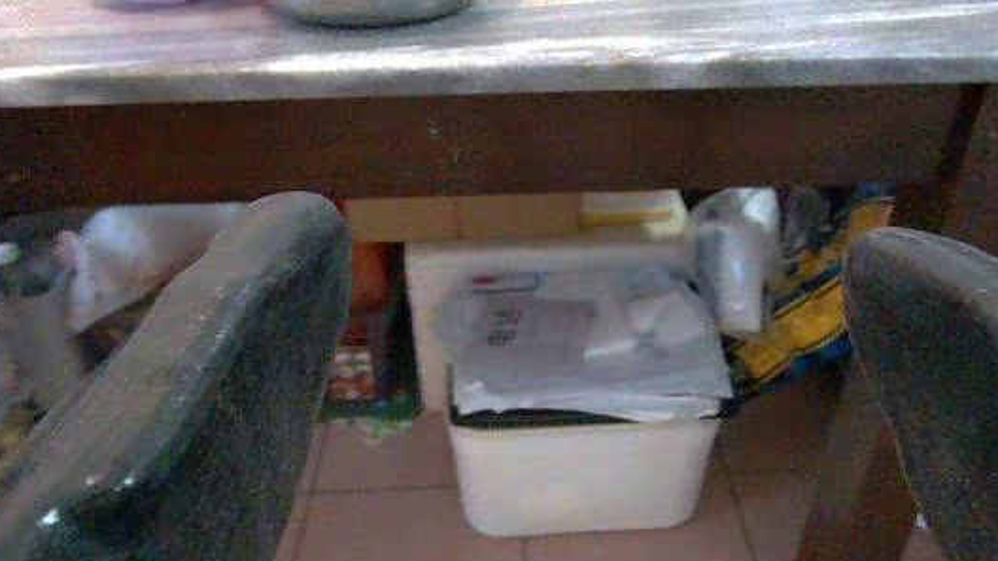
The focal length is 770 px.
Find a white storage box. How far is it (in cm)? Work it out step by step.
Pixel: (558, 478)
Opposite edges: (458, 477), (704, 477)
Size in pixels = 704 − 458 = 246 px
Physical size ≈ 28.7 cm
Distance = focal length × physical size / size in pixels = 770 × 28.7 / 246 = 89.8 cm
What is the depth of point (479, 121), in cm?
43.6
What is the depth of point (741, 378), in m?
1.000
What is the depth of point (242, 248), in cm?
8.0
